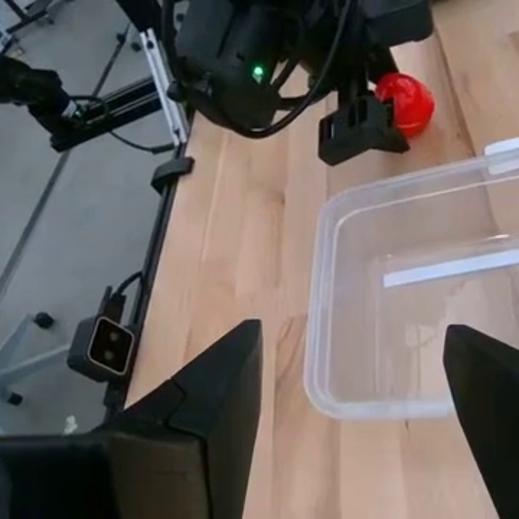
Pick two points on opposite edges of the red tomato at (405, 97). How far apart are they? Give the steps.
Physical span ≈ 5.9 cm
Endpoints: (389, 74), (425, 126)
Span in the image = √((425 - 389)² + (126 - 74)²) = 63 px
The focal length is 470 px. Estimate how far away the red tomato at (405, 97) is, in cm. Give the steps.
Distance = focal length · physical span / span in the image = 470 · 5.9 / 63 = 44.0 cm
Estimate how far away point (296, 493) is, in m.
0.309
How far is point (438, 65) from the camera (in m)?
0.496
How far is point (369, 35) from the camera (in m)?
0.346
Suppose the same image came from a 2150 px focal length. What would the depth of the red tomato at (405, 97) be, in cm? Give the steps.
Distance = focal length · physical span / span in the image = 2150 · 5.9 / 63 = 201.3 cm
